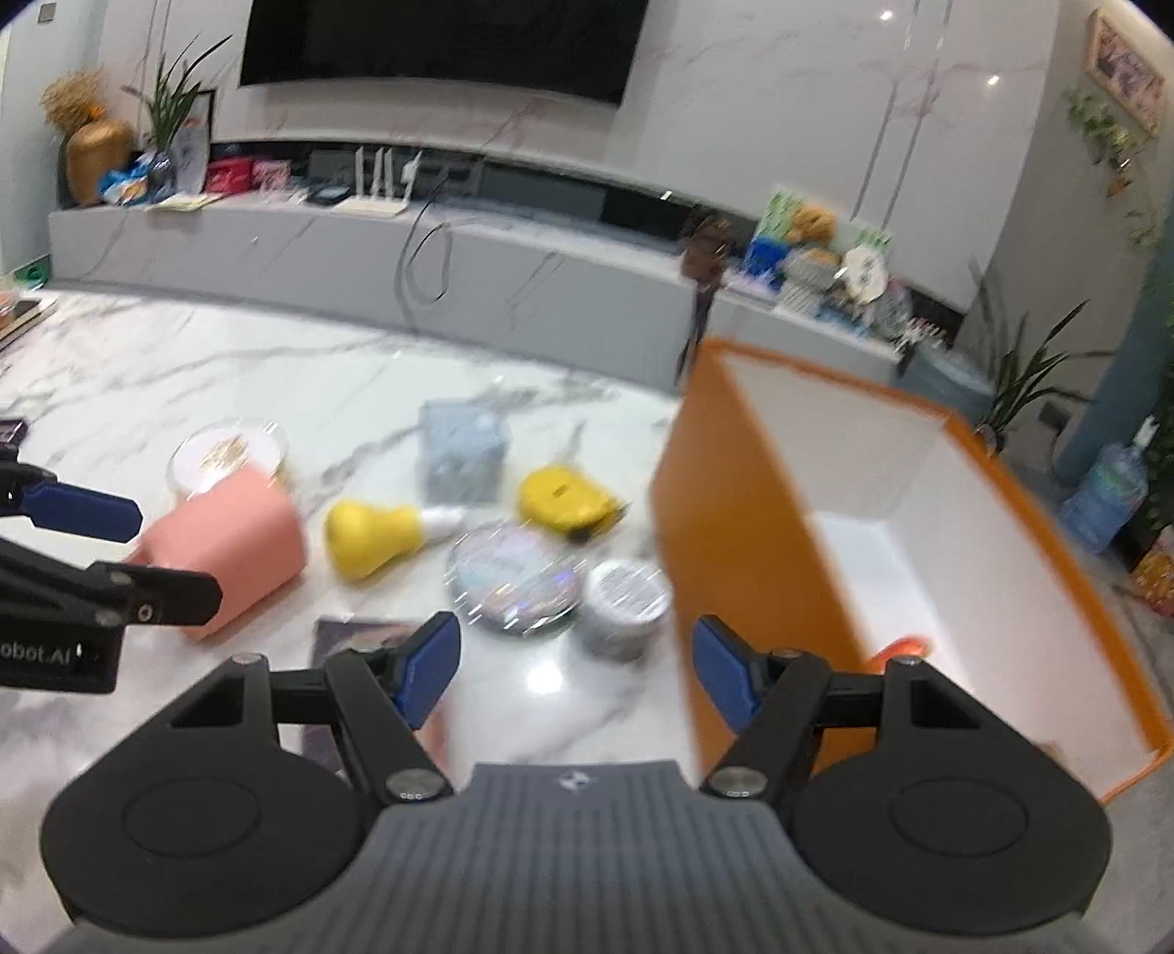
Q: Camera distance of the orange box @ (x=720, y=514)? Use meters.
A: 0.254
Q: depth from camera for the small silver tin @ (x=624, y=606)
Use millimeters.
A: 250
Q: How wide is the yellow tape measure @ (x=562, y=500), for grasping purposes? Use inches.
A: 2.2
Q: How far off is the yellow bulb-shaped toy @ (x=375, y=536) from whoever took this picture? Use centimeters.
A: 25.3
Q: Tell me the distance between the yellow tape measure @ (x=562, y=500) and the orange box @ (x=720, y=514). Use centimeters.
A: 10.1
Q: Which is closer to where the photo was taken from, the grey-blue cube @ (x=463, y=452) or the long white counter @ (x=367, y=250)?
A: grey-blue cube
